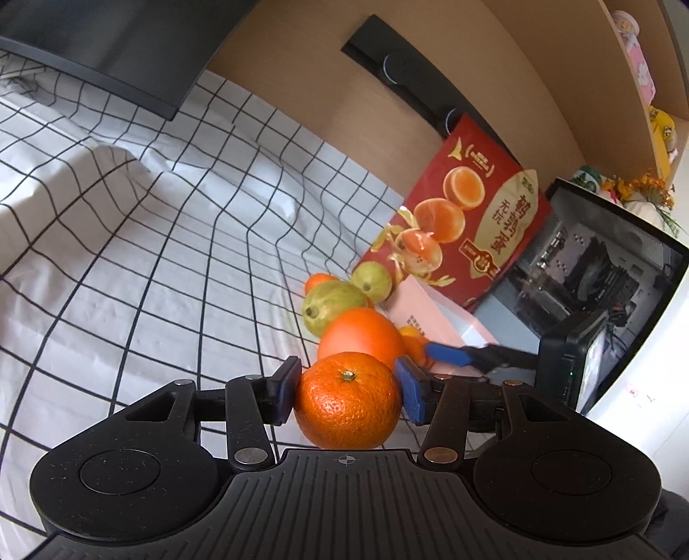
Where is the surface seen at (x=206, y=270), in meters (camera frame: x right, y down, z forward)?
(-0.129, -0.013, 0.282)

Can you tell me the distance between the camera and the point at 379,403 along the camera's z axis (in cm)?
11.6

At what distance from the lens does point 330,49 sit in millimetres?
408

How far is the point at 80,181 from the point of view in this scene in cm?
19.0

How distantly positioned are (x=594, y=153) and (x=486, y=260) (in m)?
0.480

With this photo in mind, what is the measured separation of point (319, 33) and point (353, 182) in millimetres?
266

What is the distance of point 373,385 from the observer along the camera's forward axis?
12.0cm

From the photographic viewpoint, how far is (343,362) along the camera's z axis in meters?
0.128

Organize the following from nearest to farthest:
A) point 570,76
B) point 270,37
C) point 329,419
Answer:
point 329,419
point 270,37
point 570,76

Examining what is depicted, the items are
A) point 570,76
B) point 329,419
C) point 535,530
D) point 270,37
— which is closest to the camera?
point 535,530

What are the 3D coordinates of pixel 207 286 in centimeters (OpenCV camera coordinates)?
(-12.0, 0.1, 26.3)

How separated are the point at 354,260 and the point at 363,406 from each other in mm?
456

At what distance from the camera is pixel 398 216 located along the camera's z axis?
53.4cm

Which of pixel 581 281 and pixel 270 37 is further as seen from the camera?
pixel 581 281

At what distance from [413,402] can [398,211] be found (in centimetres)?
46.1

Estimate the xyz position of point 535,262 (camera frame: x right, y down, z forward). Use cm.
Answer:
(40.7, -4.7, 60.7)

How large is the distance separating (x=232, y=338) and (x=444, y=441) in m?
0.197

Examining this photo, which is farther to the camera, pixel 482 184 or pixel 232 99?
pixel 482 184

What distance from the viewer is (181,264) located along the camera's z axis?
26.3 centimetres

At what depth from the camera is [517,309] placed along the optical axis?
2.088ft

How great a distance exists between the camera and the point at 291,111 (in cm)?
44.9

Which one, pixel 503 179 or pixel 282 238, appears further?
pixel 503 179

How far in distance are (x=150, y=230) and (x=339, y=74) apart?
374 millimetres
